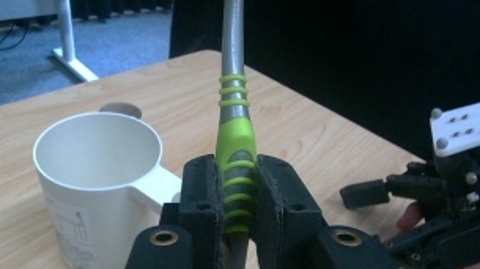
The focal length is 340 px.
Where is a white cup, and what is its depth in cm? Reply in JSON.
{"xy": [128, 195], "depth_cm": 19.1}
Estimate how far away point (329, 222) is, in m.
0.32
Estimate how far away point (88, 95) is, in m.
0.43
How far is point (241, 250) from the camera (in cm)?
10.5
